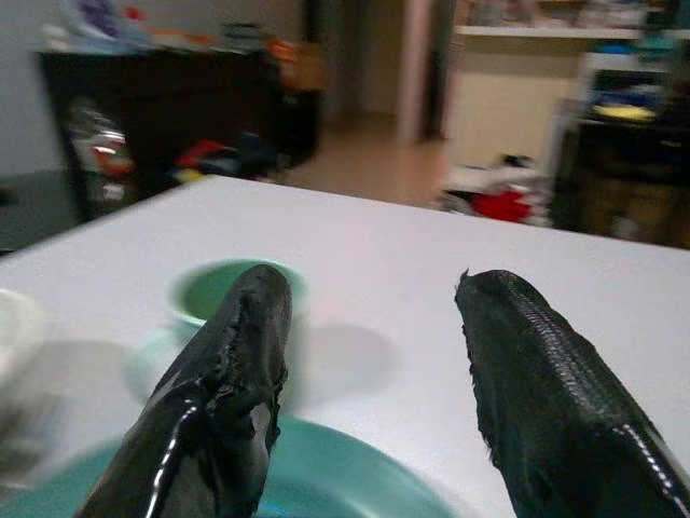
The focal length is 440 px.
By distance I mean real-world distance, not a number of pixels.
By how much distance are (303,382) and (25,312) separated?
174 millimetres

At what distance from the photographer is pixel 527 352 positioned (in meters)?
0.069

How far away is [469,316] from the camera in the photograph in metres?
0.094

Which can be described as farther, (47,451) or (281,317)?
(47,451)

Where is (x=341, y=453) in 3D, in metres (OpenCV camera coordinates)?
(-0.001, 0.096, 0.212)

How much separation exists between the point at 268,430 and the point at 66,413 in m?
0.263

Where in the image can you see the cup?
(221, 291)

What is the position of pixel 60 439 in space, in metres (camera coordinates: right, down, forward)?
(-0.163, 0.108, 0.257)

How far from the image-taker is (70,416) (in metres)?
0.272

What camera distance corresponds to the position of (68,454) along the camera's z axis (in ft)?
0.816

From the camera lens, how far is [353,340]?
35.4 centimetres

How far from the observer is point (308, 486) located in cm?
20.6

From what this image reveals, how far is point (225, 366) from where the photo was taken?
0.065 meters

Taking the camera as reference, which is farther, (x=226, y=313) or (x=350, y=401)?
(x=350, y=401)

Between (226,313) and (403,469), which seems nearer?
(226,313)

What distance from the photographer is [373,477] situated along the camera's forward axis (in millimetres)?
203
